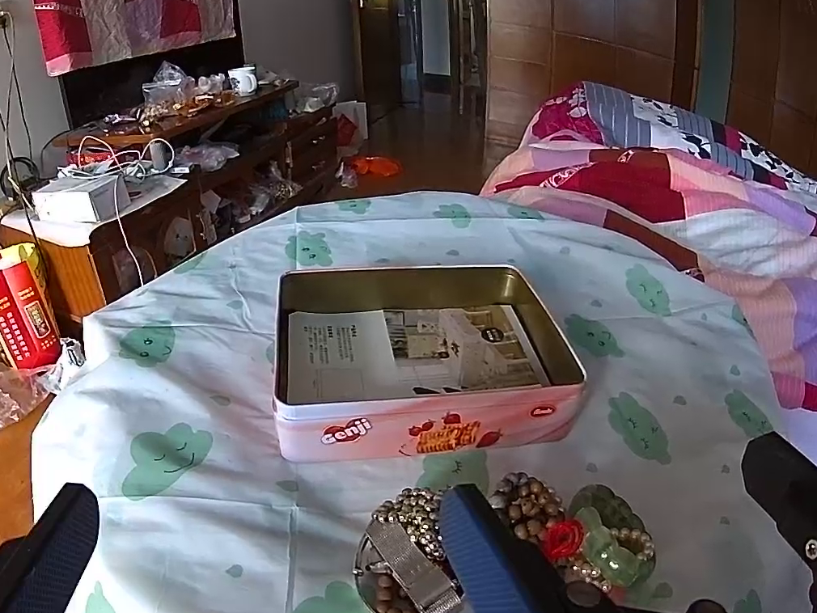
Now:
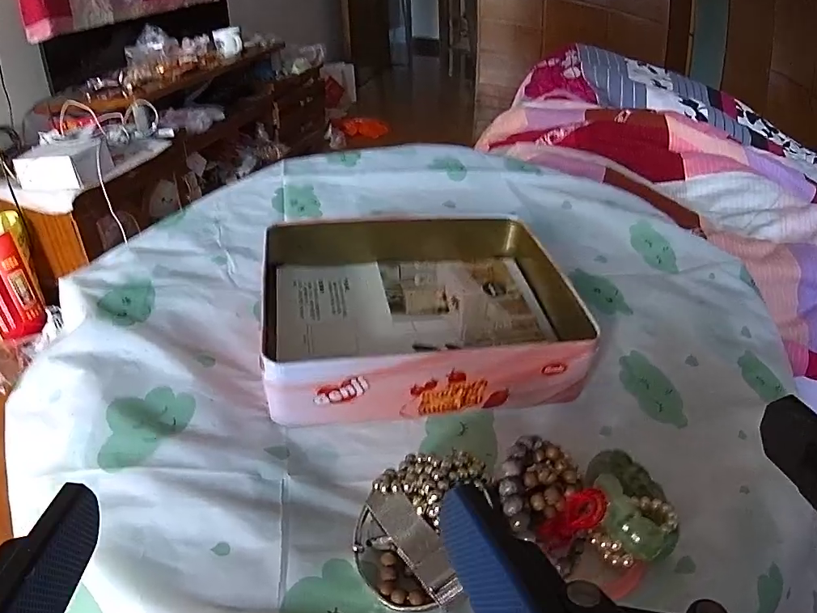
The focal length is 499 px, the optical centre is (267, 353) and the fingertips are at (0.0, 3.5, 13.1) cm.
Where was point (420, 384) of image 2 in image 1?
[418, 425]
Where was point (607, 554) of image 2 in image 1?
[588, 579]
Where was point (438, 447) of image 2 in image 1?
[434, 482]
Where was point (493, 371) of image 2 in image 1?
[486, 413]
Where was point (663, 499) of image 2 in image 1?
[642, 530]
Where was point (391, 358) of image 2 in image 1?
[393, 401]
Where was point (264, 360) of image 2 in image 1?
[276, 401]
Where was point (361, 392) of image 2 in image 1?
[365, 432]
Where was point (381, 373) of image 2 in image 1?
[383, 415]
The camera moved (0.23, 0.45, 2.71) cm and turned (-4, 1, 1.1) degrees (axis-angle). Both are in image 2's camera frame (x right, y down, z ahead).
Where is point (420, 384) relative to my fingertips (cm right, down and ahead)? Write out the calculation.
Same point in image 1: (418, 425)
Lens distortion: too large to triangulate
Depth by eye: about 25.7 cm
Right of the camera: about 8.2 cm
Down from the camera: about 1.6 cm
From the fingertips = (right, down, depth) - fingertips = (8.2, 1.6, 25.7) - (0.0, 3.5, 13.1) = (8.2, -1.9, 12.6) cm
Would closing now pinch that exact spot? no
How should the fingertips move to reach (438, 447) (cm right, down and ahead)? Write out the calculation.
Same point in image 1: (434, 482)
Lens distortion: too large to triangulate
Depth by eye: about 25.8 cm
Right of the camera: about 9.4 cm
Down from the camera: about 5.1 cm
From the fingertips = (right, down, depth) - fingertips = (9.4, 5.1, 25.8) - (0.0, 3.5, 13.1) = (9.4, 1.6, 12.7) cm
Would closing now pinch that exact spot? no
